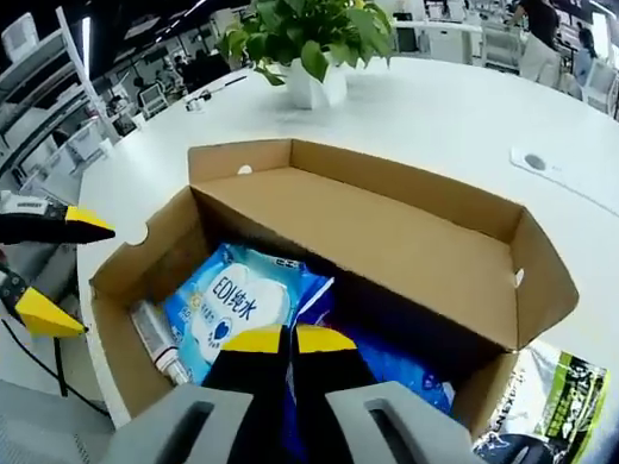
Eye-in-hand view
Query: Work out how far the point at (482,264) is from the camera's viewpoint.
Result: approximately 15cm
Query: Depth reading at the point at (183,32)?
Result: approximately 406cm
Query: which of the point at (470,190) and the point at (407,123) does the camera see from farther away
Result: the point at (407,123)
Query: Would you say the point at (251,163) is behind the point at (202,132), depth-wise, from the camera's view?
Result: no
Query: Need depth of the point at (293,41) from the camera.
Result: approximately 36cm
